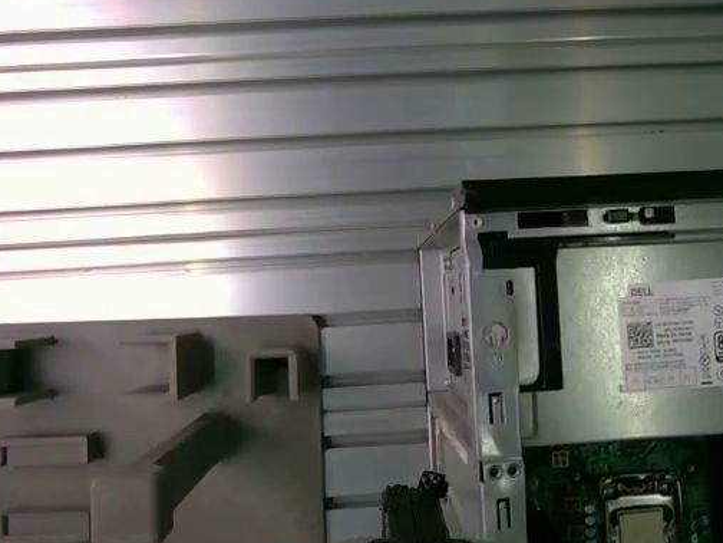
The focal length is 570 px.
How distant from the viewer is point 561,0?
0.387m

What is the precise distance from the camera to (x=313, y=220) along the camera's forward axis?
378mm

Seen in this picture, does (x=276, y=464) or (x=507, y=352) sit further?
(x=276, y=464)

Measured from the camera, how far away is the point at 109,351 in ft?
1.199

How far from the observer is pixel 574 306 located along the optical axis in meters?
0.218

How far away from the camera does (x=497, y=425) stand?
20.2 cm

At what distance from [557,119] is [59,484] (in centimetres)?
40.4

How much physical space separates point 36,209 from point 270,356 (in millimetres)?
192

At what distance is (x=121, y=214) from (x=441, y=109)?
8.80 inches

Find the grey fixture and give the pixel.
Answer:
(149,438)

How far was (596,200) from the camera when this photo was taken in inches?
8.26

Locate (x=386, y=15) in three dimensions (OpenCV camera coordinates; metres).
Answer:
(0.017, -0.173, 0.386)

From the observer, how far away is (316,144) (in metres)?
0.382

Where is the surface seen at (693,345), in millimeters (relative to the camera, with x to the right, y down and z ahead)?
(130, 29, 217)

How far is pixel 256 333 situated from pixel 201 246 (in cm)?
6.9

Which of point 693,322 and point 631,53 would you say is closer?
point 693,322

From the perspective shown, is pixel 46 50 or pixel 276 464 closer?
pixel 276 464

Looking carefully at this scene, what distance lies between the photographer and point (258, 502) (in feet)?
1.183
